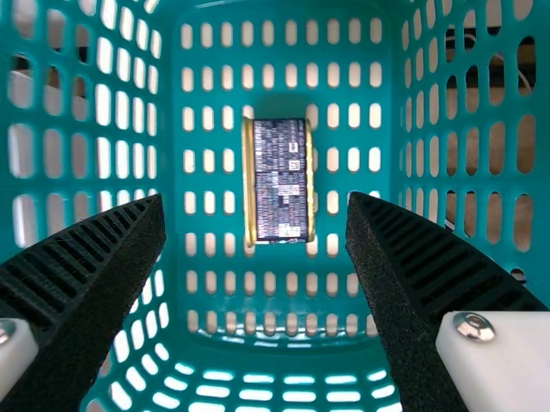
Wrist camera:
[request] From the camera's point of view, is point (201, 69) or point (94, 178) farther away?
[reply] point (201, 69)
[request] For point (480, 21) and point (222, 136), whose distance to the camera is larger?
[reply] point (222, 136)
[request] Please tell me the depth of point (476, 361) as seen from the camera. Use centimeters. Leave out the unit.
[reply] 6.0
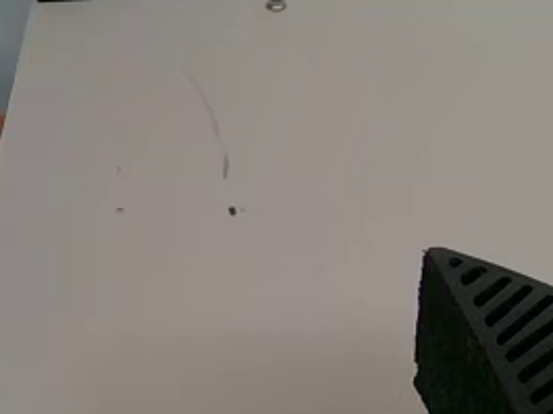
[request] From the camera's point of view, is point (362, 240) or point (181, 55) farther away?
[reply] point (181, 55)
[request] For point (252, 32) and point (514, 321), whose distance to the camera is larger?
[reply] point (252, 32)
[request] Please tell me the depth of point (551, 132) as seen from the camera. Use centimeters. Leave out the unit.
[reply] 47.2
